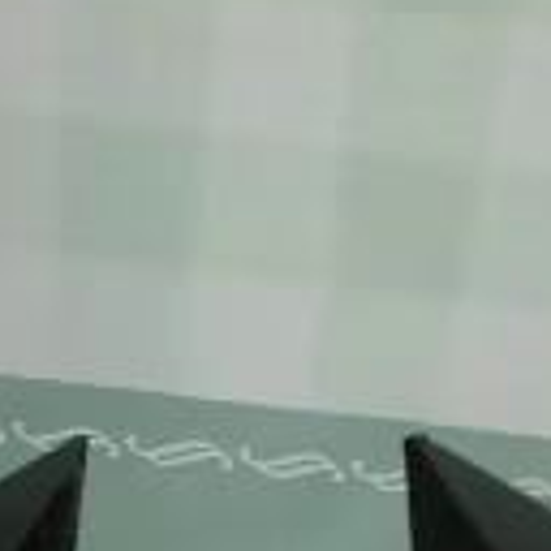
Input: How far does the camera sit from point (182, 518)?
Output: The depth of point (182, 518) is 319 millimeters.
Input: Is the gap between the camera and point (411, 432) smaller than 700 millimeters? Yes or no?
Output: yes
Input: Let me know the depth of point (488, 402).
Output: The depth of point (488, 402) is 314 millimeters.
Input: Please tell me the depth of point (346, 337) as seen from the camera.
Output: The depth of point (346, 337) is 306 millimeters.
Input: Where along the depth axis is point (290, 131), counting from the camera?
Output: The scene depth at point (290, 131) is 289 millimeters.
